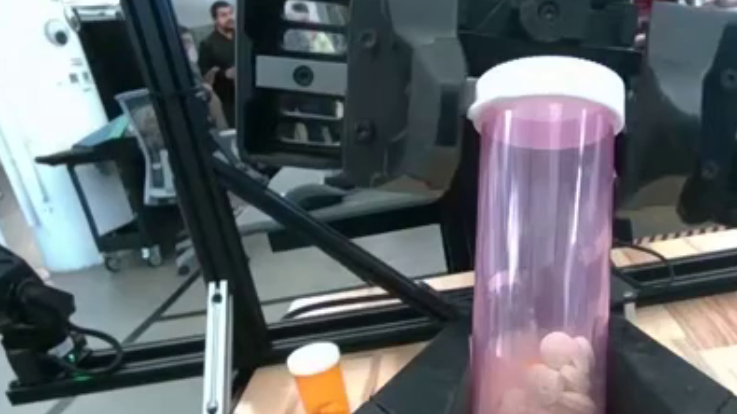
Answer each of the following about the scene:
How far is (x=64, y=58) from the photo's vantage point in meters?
4.17

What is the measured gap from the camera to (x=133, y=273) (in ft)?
13.10

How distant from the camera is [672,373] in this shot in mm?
76

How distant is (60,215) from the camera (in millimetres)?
4139

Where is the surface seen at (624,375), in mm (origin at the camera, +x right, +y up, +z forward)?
(36, -24, 80)

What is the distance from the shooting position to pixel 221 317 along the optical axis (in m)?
0.64

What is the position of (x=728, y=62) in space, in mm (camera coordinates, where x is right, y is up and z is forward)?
(95, 39, 148)

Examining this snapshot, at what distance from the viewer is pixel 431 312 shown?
2.202ft

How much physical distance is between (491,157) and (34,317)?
73.7cm

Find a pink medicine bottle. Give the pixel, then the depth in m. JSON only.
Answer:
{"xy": [543, 284], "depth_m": 0.101}

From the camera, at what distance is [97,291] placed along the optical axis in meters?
3.76

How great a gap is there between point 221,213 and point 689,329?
1.589 feet

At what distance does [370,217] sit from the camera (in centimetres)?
100.5

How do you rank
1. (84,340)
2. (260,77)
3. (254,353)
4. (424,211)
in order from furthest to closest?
(424,211)
(84,340)
(254,353)
(260,77)

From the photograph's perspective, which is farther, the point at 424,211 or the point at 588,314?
the point at 424,211

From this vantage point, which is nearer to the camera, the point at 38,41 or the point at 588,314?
the point at 588,314

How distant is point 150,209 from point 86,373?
11.112ft
